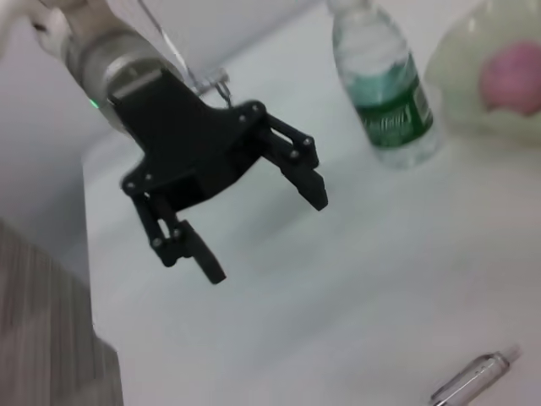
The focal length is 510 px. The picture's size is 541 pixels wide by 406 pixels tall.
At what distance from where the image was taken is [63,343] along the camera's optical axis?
181.2 centimetres

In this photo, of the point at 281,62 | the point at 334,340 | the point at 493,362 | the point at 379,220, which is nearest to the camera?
the point at 493,362

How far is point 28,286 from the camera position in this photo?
85.41 inches

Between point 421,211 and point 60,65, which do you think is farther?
point 60,65

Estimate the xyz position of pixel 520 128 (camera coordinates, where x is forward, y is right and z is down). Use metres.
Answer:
(0.388, 0.183, -0.057)

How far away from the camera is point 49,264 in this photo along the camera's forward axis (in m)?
2.21

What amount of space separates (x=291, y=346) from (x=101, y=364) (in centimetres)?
145.0

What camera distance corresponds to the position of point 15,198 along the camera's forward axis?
84.3cm

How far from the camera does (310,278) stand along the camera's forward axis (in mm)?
426

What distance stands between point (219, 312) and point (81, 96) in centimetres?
49.0

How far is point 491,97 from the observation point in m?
0.43

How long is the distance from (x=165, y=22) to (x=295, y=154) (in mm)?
559

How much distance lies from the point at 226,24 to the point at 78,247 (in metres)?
0.48

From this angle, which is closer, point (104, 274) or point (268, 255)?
point (268, 255)

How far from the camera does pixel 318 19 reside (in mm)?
779

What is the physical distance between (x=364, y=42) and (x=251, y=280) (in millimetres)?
220

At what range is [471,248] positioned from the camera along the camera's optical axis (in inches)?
14.84

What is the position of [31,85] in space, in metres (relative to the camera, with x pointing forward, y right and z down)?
(0.750, -0.355, -0.173)

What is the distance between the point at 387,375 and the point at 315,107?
35.2 cm

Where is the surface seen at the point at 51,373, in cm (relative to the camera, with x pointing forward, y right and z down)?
(173.4, -75.2, 56.8)

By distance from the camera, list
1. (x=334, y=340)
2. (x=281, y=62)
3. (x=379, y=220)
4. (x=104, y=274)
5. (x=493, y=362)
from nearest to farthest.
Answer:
(x=493, y=362) < (x=334, y=340) < (x=379, y=220) < (x=104, y=274) < (x=281, y=62)

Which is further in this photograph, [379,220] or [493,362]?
[379,220]

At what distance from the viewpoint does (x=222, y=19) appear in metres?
0.79
